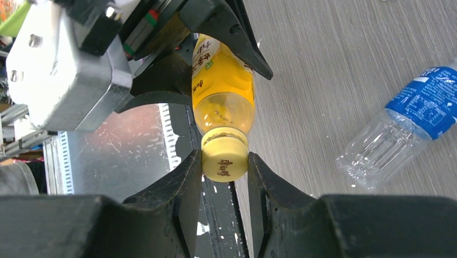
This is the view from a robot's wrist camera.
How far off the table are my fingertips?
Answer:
Around 25.5 cm
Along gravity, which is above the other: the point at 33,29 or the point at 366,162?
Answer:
The point at 33,29
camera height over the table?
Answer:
Around 38.9 cm
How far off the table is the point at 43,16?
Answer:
Around 34.4 cm
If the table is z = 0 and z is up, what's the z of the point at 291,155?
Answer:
Around 0.0 cm
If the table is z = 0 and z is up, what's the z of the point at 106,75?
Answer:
Around 33.2 cm
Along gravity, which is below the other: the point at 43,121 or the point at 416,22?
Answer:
The point at 416,22
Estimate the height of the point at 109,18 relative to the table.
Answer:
Around 33.7 cm
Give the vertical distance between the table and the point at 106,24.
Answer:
Around 33.7 cm
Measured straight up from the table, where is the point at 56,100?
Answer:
Around 34.0 cm
